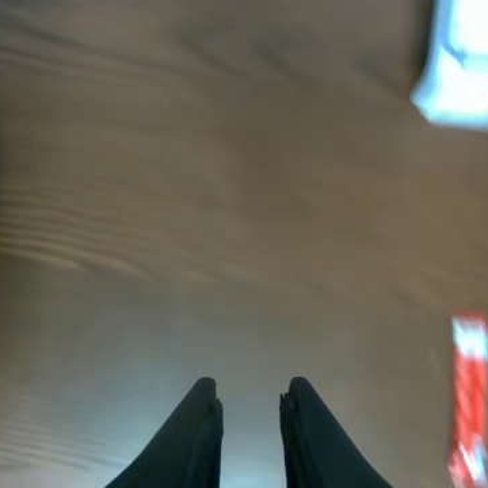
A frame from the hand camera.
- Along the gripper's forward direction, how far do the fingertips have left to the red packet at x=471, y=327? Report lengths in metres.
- ~0.289 metres.
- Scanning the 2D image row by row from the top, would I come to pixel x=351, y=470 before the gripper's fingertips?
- No.
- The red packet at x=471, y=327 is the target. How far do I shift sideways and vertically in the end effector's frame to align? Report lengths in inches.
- 8.8 inches to the right, 7.8 inches down.
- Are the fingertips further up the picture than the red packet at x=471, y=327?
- No.
